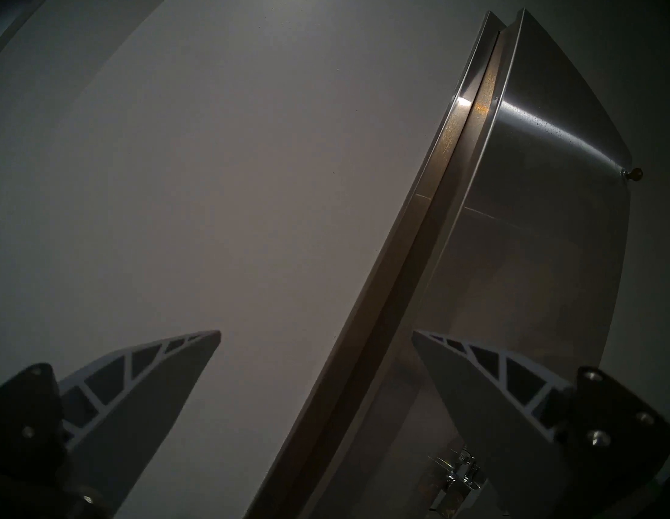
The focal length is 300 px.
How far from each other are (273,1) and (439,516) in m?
0.492

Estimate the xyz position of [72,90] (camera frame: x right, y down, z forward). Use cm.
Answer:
(-20.4, -13.3, 17.7)

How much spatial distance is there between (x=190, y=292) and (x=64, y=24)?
264mm

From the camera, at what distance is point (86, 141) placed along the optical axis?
0.599 ft

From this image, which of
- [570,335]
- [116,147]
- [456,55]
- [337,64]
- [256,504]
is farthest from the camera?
[456,55]

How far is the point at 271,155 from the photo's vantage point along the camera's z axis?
0.233 meters

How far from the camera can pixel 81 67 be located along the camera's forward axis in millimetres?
179

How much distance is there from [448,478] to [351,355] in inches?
5.37

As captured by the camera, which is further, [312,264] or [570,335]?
[570,335]

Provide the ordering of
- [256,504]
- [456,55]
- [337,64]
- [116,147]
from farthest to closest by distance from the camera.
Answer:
[456,55] → [337,64] → [256,504] → [116,147]

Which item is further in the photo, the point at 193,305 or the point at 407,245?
the point at 407,245

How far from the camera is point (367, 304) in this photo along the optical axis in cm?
25.4

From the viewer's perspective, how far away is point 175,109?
0.207m

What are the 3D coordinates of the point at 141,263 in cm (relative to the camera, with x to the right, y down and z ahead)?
(-14.0, 0.3, 19.7)

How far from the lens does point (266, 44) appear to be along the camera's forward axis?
0.767 ft

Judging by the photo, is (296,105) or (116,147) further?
(296,105)

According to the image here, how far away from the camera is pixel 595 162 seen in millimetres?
324

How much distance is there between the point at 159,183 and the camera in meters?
0.202

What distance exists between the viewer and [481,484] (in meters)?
0.239

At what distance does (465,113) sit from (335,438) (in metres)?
0.328

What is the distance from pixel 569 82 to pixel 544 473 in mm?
453

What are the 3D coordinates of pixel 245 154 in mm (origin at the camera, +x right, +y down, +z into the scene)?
(-71, -84, 226)

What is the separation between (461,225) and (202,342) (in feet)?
0.681
